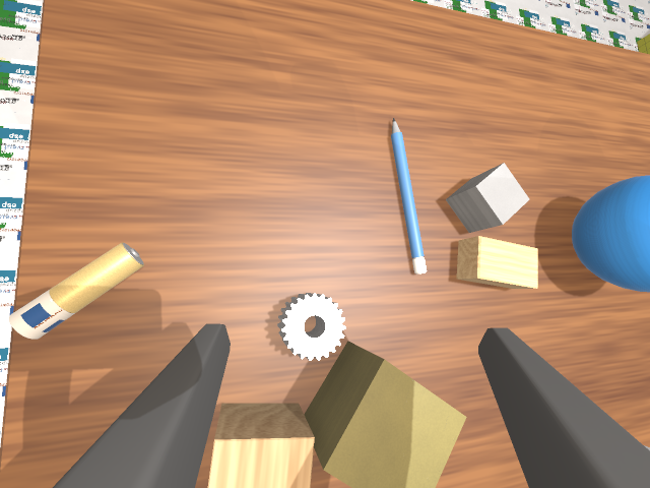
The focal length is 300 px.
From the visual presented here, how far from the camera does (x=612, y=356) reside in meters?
0.217

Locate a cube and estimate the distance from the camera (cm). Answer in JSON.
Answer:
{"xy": [262, 447], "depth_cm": 11.6}

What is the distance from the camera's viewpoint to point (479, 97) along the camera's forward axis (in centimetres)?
22.0

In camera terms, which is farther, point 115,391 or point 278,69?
point 278,69

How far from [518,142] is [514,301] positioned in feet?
0.383

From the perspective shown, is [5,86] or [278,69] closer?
[278,69]

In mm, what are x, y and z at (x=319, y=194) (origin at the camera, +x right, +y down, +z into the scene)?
(-3, -29, 177)

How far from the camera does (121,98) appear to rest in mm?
157

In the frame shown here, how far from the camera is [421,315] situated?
183 mm

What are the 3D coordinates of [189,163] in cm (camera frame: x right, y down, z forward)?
(-7.3, -4.3, 16.1)

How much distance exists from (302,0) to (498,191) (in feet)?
0.564

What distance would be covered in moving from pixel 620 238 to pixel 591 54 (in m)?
0.190

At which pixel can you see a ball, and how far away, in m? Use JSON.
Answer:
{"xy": [616, 234], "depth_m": 0.175}

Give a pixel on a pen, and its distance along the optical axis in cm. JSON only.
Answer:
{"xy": [407, 200], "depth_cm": 18.4}

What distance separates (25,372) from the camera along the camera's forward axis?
13.1 centimetres

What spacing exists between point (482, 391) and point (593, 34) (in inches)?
98.94

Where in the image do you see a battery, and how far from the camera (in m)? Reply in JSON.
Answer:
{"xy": [75, 292], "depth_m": 0.128}

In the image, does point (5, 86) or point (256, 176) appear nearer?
point (256, 176)

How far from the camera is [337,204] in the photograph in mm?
179

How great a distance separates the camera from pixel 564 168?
0.231 meters

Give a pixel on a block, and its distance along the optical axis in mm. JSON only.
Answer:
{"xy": [380, 425], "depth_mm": 120}

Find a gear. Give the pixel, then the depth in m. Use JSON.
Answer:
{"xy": [321, 330], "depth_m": 0.151}

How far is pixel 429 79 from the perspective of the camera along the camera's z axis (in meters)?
0.210
